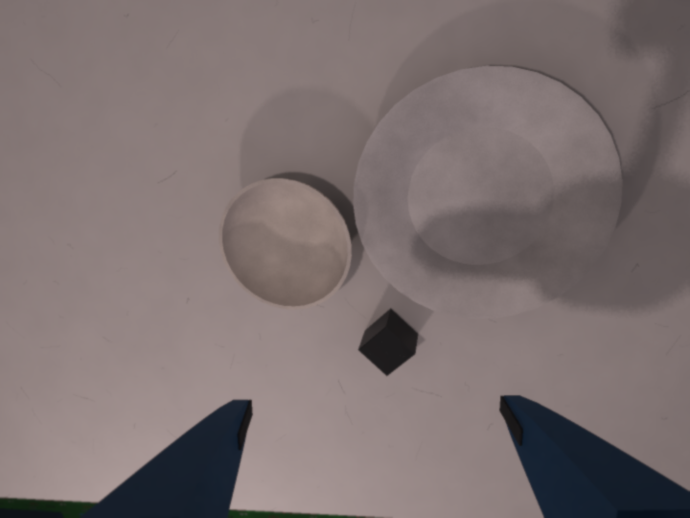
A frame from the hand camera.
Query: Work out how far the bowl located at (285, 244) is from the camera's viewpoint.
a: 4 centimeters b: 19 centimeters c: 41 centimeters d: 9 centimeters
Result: c
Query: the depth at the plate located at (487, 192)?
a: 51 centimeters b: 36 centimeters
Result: b
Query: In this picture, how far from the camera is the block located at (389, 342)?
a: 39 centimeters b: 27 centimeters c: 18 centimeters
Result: a
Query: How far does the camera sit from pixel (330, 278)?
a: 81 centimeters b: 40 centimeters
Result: b
